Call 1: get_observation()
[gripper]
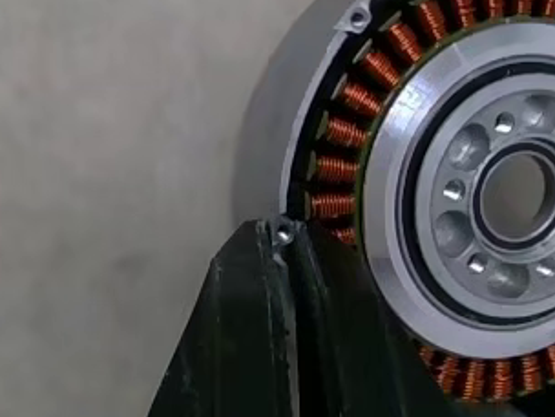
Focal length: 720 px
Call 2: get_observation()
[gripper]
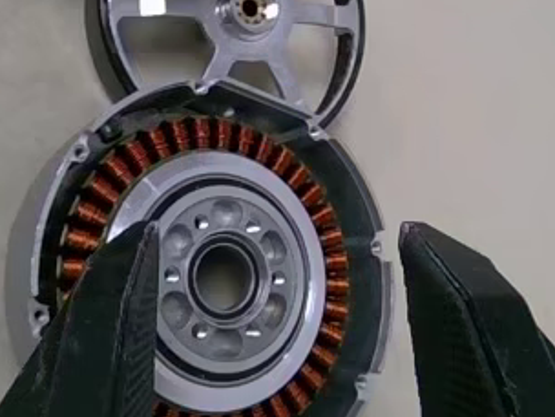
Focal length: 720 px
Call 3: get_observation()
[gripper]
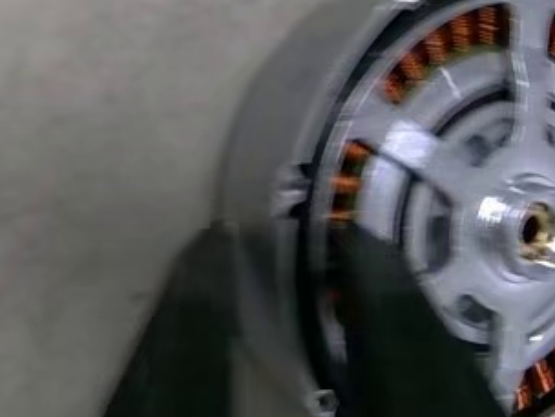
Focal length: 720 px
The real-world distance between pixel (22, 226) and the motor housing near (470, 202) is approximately sixty-seven millimetres.
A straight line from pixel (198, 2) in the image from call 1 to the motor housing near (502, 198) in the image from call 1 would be sixty-seven millimetres long.
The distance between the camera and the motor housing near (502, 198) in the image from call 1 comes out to one hundred eighteen millimetres.
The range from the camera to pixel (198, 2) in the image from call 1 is one hundred thirty-eight millimetres.
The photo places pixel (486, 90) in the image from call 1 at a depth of one hundred twelve millimetres.
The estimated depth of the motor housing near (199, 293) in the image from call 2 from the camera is one hundred fifty millimetres.
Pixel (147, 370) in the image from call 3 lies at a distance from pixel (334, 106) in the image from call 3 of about forty-seven millimetres.
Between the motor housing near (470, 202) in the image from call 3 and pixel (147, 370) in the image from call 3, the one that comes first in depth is pixel (147, 370) in the image from call 3.
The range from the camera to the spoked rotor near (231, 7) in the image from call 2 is one hundred sixty-nine millimetres.
